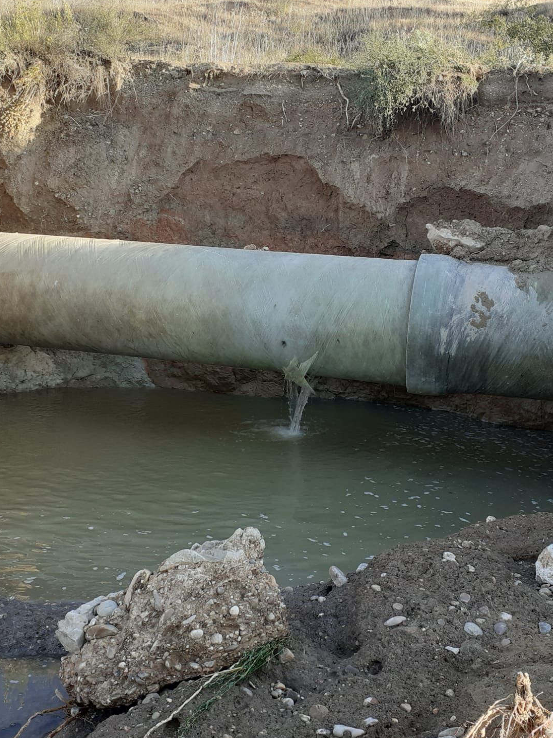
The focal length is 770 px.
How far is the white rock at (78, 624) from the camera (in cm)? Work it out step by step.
Endpoints: (99, 596), (70, 652)
Physical size ≈ 23.6 cm
Size in pixels = sqrt((99 - 70)^2 + (652 - 596)^2) = 63 px
Distance = focal length * physical size / size in pixels = 770 * 23.6 / 63 = 288.4 cm
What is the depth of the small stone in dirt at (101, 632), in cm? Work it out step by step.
Endpoints: (85, 633), (118, 628)
Physical size ≈ 12.1 cm
Size in pixels = sqrt((118 - 85)^2 + (633 - 628)^2) = 33 px
Distance = focal length * physical size / size in pixels = 770 * 12.1 / 33 = 282.3 cm
